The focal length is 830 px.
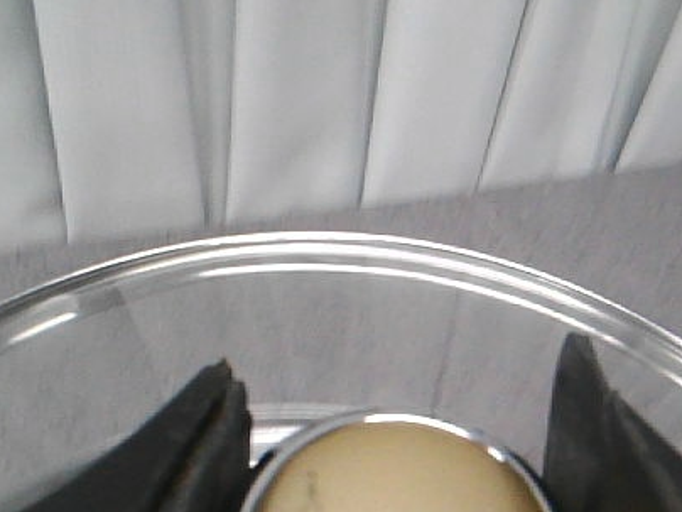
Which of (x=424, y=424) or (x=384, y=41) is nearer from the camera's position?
(x=424, y=424)

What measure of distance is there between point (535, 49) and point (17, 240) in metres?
0.342

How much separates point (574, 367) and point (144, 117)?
0.393 m

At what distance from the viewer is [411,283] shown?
0.208 meters

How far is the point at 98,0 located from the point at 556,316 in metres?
0.312

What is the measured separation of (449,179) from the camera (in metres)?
0.593

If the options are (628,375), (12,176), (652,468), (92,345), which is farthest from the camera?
(12,176)

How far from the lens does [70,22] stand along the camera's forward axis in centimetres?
41.8

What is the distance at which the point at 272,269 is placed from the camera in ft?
0.679

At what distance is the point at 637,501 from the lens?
87mm

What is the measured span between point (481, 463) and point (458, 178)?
50.4cm

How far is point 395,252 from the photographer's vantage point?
200 millimetres

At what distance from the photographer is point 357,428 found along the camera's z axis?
105mm

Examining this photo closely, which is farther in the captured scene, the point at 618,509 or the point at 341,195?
the point at 341,195

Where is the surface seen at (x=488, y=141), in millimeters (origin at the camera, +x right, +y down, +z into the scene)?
(105, -82, 583)

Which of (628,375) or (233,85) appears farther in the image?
(233,85)

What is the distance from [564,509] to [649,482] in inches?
0.94

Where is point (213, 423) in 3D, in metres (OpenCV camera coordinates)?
(-0.015, 0.020, 0.103)

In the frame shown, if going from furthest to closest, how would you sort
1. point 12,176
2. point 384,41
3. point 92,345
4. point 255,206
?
1. point 255,206
2. point 384,41
3. point 12,176
4. point 92,345

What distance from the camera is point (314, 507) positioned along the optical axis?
9.6 centimetres

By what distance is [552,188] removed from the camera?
2.031 feet

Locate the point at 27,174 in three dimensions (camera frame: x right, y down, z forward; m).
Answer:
(-0.170, -0.045, 0.474)

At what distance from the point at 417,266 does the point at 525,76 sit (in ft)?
1.272
